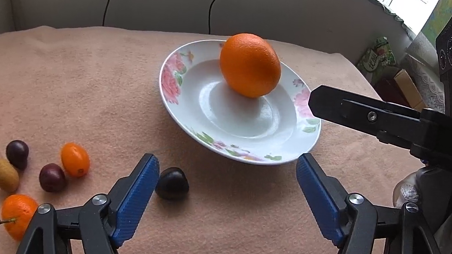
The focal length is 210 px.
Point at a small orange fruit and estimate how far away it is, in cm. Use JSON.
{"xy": [250, 63], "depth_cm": 21.1}
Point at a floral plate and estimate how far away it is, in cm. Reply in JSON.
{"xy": [271, 129], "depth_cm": 22.5}
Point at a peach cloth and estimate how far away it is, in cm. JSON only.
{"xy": [242, 249], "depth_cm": 13.1}
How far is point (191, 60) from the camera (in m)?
0.241
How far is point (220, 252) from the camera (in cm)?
12.5
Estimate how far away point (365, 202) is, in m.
0.065
